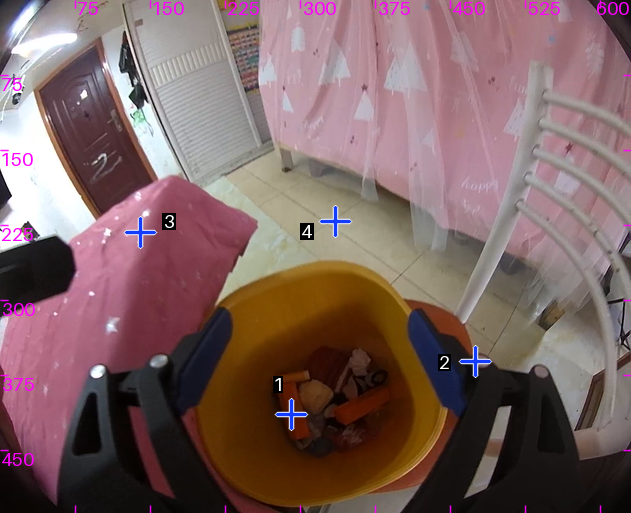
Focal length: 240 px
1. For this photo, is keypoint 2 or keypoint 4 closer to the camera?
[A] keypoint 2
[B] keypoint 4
A
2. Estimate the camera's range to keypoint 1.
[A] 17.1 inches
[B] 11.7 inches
B
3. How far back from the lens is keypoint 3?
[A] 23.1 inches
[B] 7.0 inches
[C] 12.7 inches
B
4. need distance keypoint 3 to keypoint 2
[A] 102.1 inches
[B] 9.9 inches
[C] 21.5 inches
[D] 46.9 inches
B
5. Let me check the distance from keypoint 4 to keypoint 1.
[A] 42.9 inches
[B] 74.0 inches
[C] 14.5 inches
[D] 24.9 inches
A
